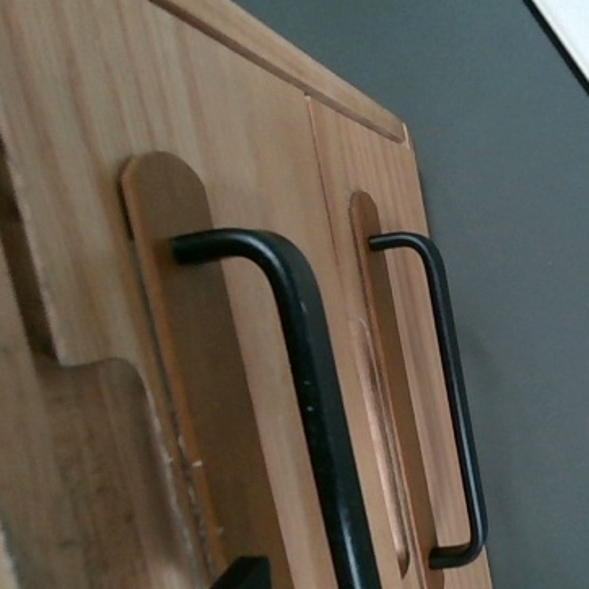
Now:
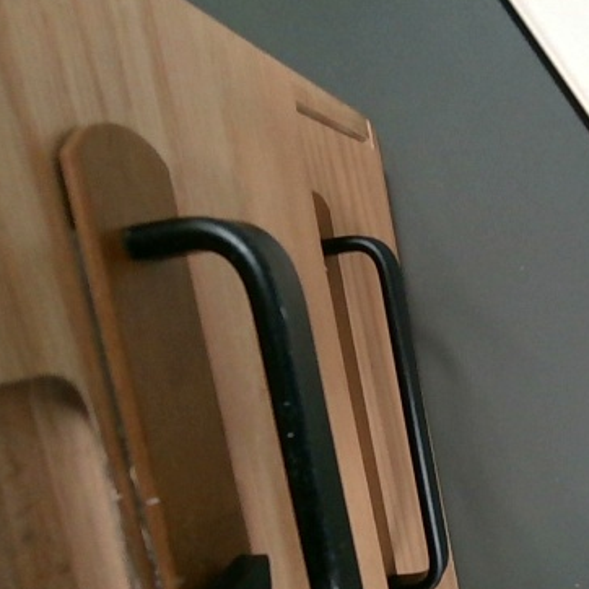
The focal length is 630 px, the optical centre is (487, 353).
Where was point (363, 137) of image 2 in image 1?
[401, 139]
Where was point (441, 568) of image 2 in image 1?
[481, 542]
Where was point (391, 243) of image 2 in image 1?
[430, 238]
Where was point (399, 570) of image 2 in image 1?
[440, 542]
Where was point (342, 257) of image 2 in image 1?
[387, 252]
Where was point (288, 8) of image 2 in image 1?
[328, 18]
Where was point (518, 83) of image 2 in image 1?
[546, 87]
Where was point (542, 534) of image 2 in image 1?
[568, 515]
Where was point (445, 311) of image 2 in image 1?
[476, 303]
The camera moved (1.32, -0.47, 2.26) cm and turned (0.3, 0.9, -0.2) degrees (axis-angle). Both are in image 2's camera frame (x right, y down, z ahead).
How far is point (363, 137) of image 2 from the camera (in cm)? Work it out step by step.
Match in image 1: (401, 139)
Lens distortion: small
Corrected for the turn = (401, 139) rotated by (-0.3, -0.9, 0.2) degrees = (392, 142)
Shift in x = 392 - 363 = 29 px
Pixels from centre = 392 - 487 = -95 px
Depth = (focal length × move right - pixels from centre × move ahead) / shift = (630 × 1.32 - (-95) × 2.26) / 29 = (831.6 - (-214.7)) / 29 = 1046.3 / 29 = 36.1 cm
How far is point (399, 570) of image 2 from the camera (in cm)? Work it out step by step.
Match in image 1: (440, 542)
Lens distortion: small
Corrected for the turn = (440, 542) rotated by (-0.3, -0.9, 0.2) degrees = (429, 546)
Shift in x = 429 - 399 = 30 px
Pixels from centre = 429 - 487 = -58 px
Depth = (focal length × move right - pixels from centre × move ahead) / shift = (630 × 1.32 - (-58) × 2.26) / 30 = (831.6 - (-131.08)) / 30 = 962.68 / 30 = 32.1 cm
